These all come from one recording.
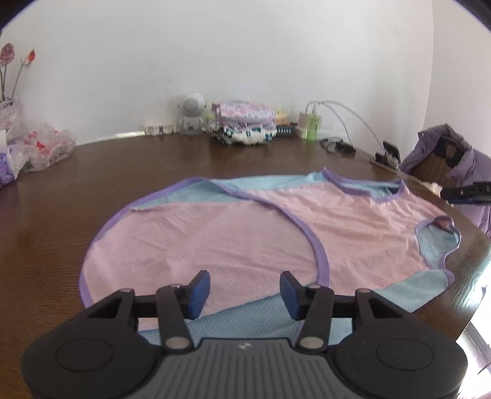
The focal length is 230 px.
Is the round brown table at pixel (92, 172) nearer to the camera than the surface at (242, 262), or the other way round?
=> the surface at (242, 262)
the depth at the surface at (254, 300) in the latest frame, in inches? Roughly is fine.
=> 7 in
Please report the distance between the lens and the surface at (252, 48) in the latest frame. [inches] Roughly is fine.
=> 24 in
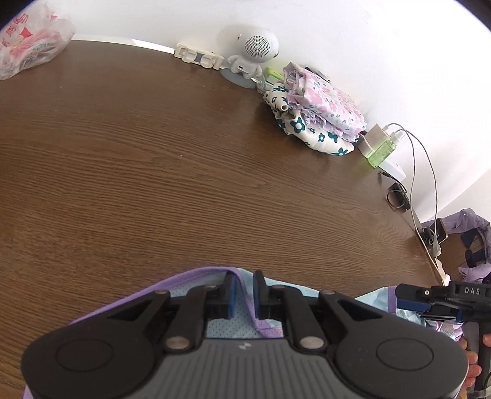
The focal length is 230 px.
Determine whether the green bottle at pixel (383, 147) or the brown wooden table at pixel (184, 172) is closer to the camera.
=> the brown wooden table
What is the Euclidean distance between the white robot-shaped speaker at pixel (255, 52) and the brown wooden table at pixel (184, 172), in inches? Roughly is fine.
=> 12 in
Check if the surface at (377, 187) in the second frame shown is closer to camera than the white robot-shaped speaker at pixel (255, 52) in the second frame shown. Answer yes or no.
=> no
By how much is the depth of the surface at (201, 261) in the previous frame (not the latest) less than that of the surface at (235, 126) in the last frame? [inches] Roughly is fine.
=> 4 in
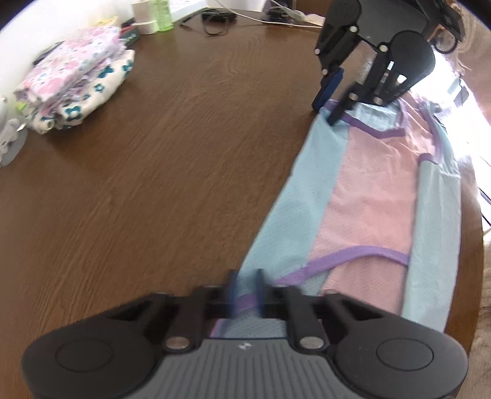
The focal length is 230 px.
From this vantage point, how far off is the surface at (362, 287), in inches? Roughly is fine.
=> 7 in
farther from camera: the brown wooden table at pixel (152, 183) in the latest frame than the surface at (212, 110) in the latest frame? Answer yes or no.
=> no
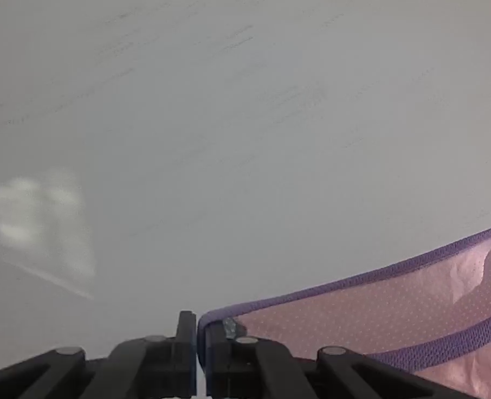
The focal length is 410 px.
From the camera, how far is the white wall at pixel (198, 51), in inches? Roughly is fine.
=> 36 in
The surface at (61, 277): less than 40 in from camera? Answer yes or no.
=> yes
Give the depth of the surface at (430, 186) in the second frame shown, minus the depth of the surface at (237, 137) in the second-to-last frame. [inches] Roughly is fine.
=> 23 in
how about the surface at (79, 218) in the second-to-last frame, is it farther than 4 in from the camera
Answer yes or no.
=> yes
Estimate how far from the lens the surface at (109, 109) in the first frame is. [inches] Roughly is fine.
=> 23 in
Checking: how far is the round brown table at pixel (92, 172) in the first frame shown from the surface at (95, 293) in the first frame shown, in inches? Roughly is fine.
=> 13 in
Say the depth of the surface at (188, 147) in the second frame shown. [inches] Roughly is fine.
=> 9 in
